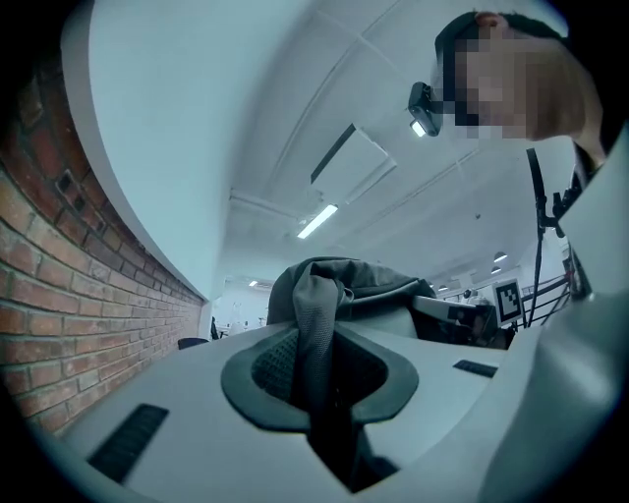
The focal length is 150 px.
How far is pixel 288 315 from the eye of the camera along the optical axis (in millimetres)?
109

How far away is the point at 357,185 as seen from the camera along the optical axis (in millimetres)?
1892

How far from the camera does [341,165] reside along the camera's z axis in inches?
64.00

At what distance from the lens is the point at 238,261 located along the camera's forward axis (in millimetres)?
3141

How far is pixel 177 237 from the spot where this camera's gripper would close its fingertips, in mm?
855

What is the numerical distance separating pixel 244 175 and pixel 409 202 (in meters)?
2.918

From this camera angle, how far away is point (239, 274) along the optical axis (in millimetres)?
3076

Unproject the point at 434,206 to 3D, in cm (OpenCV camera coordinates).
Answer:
(245.9, -89.9, 255.7)

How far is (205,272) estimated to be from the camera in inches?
62.82

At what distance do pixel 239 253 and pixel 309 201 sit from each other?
6.483ft

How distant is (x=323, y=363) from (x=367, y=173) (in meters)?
2.040

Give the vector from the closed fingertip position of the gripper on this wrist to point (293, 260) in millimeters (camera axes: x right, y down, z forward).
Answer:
(-606, 230, 3735)

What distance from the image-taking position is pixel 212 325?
287.0 centimetres

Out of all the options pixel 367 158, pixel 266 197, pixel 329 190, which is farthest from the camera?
pixel 266 197

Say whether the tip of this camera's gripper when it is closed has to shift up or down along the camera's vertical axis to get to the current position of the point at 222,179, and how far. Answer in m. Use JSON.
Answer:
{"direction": "up", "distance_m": 0.713}

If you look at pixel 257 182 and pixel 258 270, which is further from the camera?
pixel 258 270

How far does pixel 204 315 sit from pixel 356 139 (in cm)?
376.4

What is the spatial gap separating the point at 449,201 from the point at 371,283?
3637 mm

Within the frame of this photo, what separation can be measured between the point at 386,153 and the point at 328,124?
2.546 ft

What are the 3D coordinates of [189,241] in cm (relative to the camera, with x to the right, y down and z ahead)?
(-81.0, -5.6, 78.2)

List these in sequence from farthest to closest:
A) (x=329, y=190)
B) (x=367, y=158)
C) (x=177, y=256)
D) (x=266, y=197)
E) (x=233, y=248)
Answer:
1. (x=233, y=248)
2. (x=266, y=197)
3. (x=329, y=190)
4. (x=367, y=158)
5. (x=177, y=256)

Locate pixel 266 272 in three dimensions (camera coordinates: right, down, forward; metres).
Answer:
(-1.174, 0.539, 3.420)

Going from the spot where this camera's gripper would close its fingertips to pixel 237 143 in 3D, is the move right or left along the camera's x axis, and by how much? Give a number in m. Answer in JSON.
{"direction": "left", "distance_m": 0.765}

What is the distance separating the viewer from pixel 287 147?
1668mm

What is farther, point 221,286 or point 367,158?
point 221,286

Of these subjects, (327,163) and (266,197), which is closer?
(327,163)

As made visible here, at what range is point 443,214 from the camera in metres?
2.714
